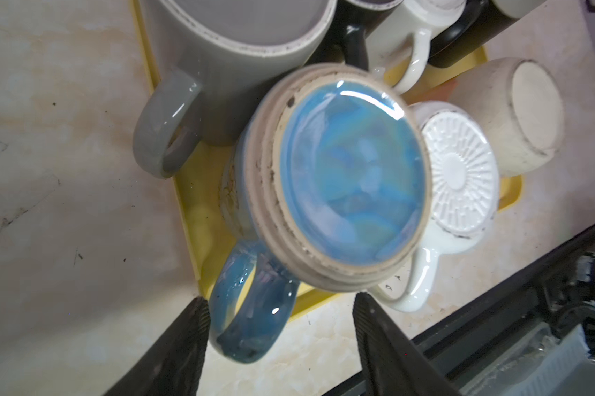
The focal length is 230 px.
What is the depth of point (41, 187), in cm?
14.8
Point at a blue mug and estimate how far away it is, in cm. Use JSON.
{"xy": [326, 184], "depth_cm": 8.6}
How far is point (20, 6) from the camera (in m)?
0.155
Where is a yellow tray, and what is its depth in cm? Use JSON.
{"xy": [210, 239], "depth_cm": 17.4}
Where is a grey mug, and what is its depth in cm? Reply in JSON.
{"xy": [233, 31], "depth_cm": 7.9}
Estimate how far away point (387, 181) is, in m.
0.093
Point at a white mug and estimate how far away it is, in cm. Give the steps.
Location: (465, 176)
Opposite edges: (419, 308), (464, 112)
Size in pixels = √((464 − 419)² + (308 − 112)²) = 201 px
Real size ≈ 11.8 cm
Depth = focal length × real size ÷ size in pixels = 230 × 11.8 ÷ 201 = 13.5 cm
